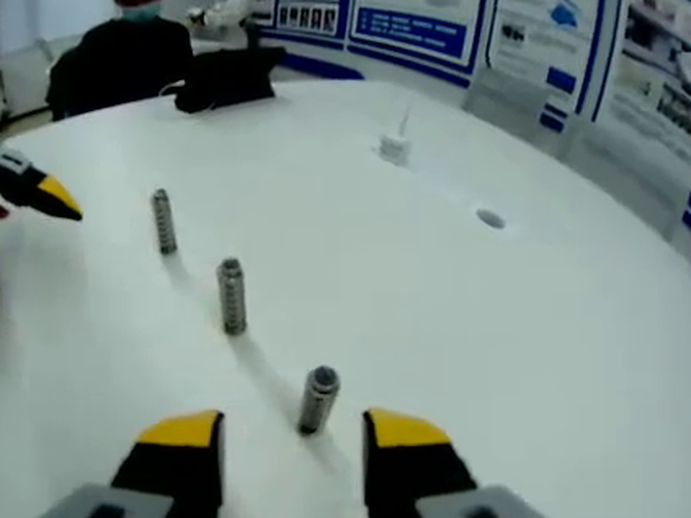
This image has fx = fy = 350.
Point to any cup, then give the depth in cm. I can't see the cup here.
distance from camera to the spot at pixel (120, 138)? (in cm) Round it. Maybe 44 cm.
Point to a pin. (320, 378)
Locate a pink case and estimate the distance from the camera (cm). I'd need a view that shows the pink case, and this one doesn't.
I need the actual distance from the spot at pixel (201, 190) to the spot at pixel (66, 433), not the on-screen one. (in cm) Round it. About 28 cm.
